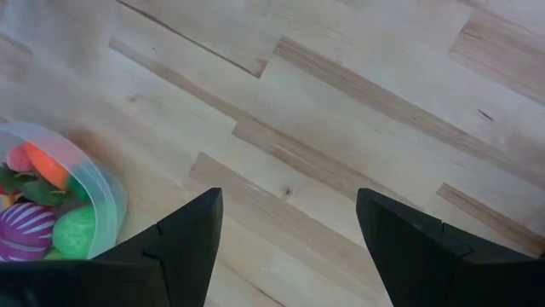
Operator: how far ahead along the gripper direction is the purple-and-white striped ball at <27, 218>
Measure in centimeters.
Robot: Projected onto the approach axis, the distance from the fingertips to the purple-and-white striped ball at <27, 218> comes to 12.4cm.
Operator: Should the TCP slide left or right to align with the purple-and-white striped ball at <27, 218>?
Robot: To bring the tool in line with the purple-and-white striped ball at <27, 218>, nudge it left.
